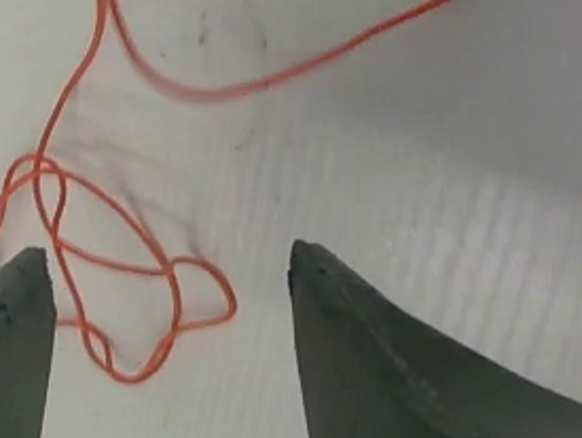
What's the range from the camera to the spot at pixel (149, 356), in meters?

Approximately 0.251m.

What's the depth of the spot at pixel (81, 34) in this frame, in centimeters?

22.5cm from the camera.

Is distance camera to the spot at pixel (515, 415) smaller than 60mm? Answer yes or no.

No.

